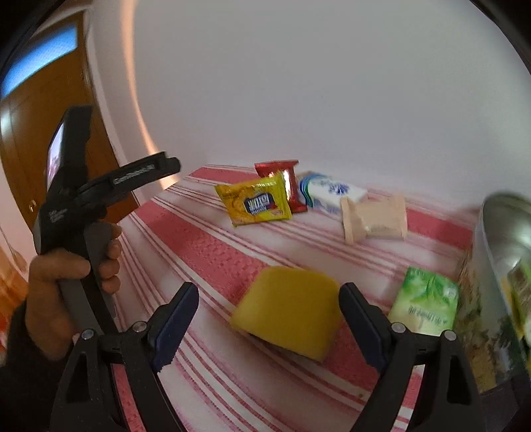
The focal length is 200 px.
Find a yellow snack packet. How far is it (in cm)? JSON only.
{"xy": [261, 200], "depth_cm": 27.4}
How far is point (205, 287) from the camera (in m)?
0.231
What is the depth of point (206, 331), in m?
0.184
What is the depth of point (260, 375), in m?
0.141
